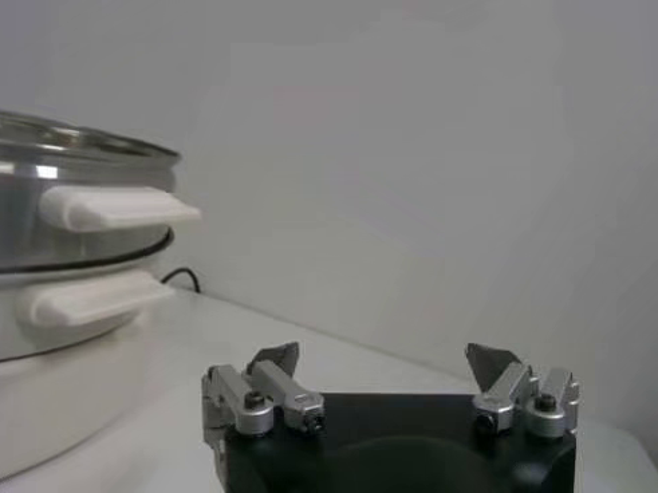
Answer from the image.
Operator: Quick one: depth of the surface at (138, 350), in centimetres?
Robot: Roughly 36.7 cm from the viewpoint.
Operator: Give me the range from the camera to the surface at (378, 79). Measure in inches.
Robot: Its depth is about 21.9 in.
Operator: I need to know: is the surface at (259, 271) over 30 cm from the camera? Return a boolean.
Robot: true
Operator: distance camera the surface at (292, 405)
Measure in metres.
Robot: It's about 0.148 m away.
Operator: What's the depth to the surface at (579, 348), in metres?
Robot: Roughly 0.497 m from the viewpoint.
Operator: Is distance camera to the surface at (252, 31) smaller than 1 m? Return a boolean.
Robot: true
